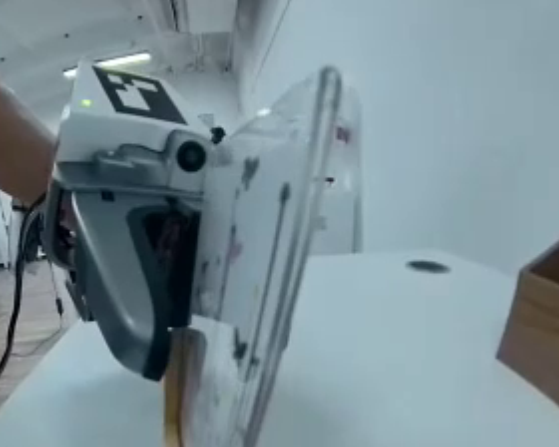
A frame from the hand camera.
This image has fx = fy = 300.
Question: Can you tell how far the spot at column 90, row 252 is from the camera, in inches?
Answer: 3.7 inches.

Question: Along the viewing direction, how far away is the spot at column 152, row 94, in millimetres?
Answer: 182 millimetres.

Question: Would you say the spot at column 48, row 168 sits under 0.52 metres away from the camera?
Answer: Yes.

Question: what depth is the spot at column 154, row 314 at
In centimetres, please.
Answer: 8.1 centimetres.

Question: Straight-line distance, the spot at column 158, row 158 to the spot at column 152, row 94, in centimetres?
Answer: 5.1 centimetres.

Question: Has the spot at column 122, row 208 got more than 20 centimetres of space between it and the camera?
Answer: No.

